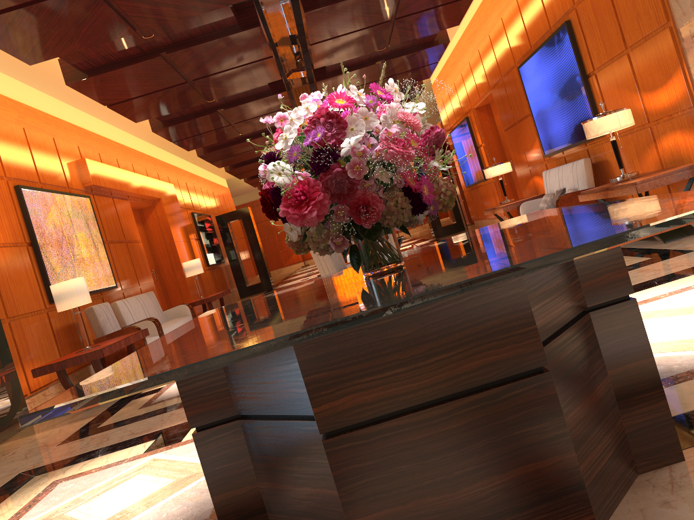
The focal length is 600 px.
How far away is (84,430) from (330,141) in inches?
163

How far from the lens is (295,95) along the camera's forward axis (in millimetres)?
13257

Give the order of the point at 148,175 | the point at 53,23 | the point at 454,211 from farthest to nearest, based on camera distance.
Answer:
the point at 454,211 → the point at 148,175 → the point at 53,23

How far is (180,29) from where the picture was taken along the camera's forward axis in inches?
240

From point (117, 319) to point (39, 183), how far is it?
2.07 m

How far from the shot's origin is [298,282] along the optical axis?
16973 millimetres

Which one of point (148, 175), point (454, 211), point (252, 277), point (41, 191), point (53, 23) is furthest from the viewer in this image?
point (252, 277)

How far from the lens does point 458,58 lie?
1256 centimetres

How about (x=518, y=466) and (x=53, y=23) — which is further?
(x=53, y=23)

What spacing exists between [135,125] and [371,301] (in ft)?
38.3

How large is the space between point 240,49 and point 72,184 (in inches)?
142

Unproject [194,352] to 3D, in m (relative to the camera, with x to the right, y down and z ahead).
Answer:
(-0.34, 0.26, 1.33)

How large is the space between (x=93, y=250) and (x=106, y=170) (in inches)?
69.9

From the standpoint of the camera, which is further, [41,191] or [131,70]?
[41,191]

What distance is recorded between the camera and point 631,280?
4.22m

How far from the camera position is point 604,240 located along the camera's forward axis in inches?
45.6

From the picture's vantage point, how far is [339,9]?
6.60m

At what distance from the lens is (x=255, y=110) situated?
9830mm

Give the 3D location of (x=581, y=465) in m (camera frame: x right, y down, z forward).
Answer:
(0.59, 0.57, 1.50)

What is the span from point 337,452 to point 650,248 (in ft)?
15.7

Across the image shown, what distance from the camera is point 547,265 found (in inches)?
45.6

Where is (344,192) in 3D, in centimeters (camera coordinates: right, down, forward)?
(-1, -13, 173)

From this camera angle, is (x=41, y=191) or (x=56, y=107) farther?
(x=56, y=107)
